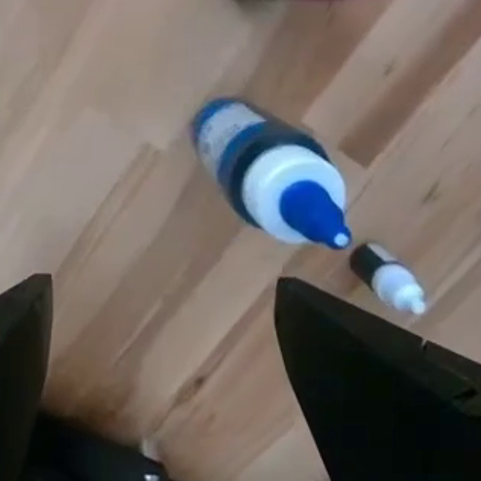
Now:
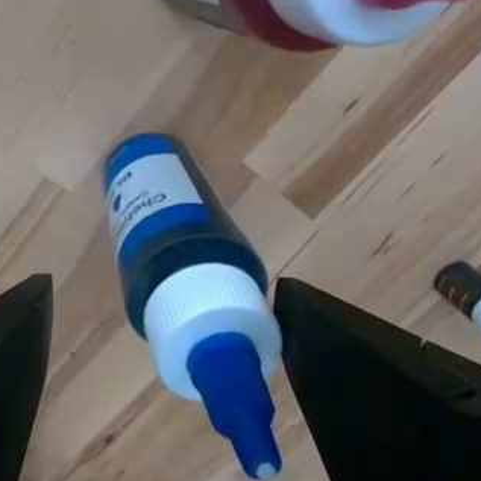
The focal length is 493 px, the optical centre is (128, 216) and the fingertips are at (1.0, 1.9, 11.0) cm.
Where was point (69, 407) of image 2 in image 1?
[165, 349]
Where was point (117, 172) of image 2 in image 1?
[202, 125]
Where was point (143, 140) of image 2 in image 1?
[220, 102]
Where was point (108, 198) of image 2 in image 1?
[199, 148]
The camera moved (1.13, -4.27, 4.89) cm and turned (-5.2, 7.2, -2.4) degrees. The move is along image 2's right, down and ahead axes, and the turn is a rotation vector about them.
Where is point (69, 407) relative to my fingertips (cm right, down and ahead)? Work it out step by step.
Same point in image 1: (165, 349)
Lens distortion: small
With the camera's turn undone = (165, 349) rotated by (5.2, -7.2, 2.4) degrees = (98, 302)
Shift in y = 302 - 407 = -105 px
Pixels from centre = 302 - 216 = 86 px
Depth = (focal length × move down - pixels from centre × move ahead) / shift = (493 × (-4.27) - 86 × 4.89) / (-105) = (-2105.11 - 420.54) / (-105) = -2525.65 / (-105) = 24.1 cm
Right of the camera = (x - centre x) × depth / focal length = (69 - 128) × 24.1 / 493 = -2.9 cm
Down from the camera = (y - centre y) × depth / focal length = (407 - 216) × 24.1 / 493 = 9.3 cm
From the fingertips = (right, down, depth) - fingertips = (-2.9, 9.3, 24.1) - (1.0, 1.9, 11.0) = (-3.9, 7.4, 13.1) cm
Between the fingers? no
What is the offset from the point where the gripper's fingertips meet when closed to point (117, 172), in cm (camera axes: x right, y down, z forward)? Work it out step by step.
Same point in image 1: (202, 125)
Lens distortion: small
With the camera's turn undone = (202, 125) rotated by (5.2, -7.2, 2.4) degrees = (145, 81)
Shift in y = 81 - 172 = -91 px
Pixels from centre = 81 - 216 = -135 px
Depth = (focal length × move down - pixels from centre × move ahead) / shift = (493 × (-4.27) - (-135) × 4.89) / (-91) = (-2105.11 - (-660.15)) / (-91) = -1444.96 / (-91) = 15.9 cm
Right of the camera = (x - centre x) × depth / focal length = (117 - 128) × 15.9 / 493 = -0.4 cm
Down from the camera = (y - centre y) × depth / focal length = (172 - 216) × 15.9 / 493 = -1.4 cm
From the fingertips = (right, down, depth) - fingertips = (-0.4, -1.4, 15.9) - (1.0, 1.9, 11.0) = (-1.4, -3.3, 4.9) cm
Between the fingers? no
